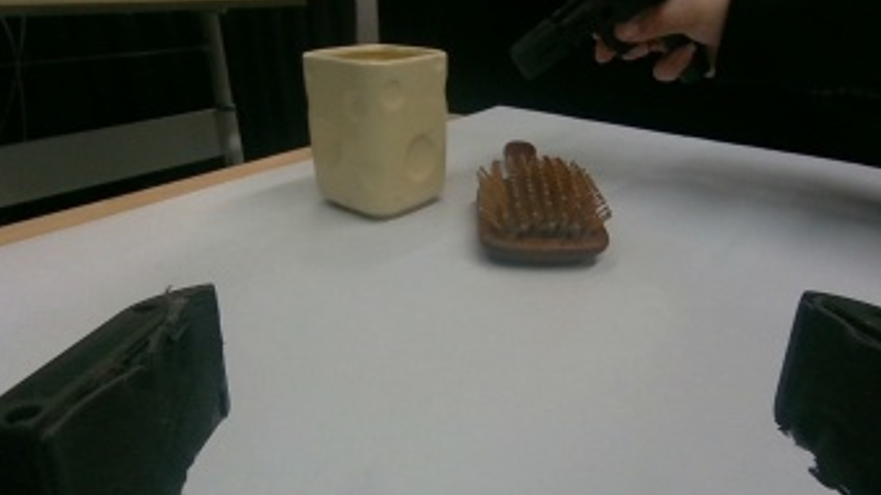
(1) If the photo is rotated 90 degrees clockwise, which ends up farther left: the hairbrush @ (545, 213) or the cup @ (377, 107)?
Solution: the hairbrush
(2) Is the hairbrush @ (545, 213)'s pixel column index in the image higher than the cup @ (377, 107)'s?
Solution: yes
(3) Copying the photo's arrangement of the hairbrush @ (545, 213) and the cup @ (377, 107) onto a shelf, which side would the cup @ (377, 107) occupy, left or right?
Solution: left
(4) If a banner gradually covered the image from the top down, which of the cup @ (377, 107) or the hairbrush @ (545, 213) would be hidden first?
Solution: the cup
